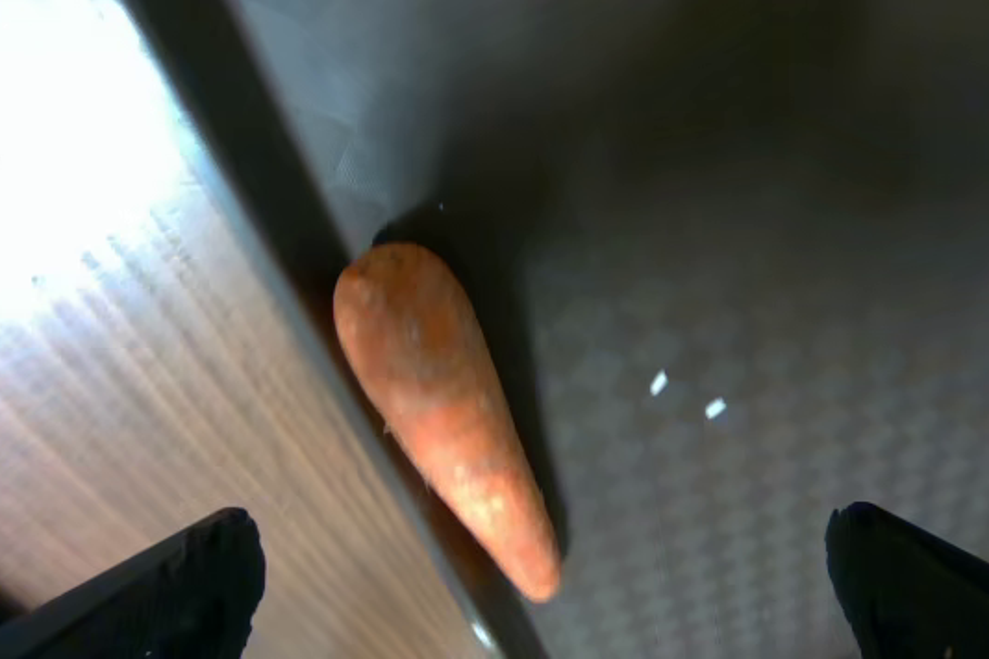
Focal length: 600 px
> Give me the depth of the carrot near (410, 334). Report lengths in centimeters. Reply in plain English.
Somewhere near 11.7 cm.
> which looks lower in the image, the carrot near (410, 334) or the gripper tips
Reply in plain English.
In the image, the gripper tips appear lower than the carrot near (410, 334).
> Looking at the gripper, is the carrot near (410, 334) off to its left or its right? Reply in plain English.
Left, that's it.
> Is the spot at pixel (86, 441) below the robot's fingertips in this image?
No.
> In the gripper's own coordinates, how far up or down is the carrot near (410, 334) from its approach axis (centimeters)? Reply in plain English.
Should be 2.0 cm up.
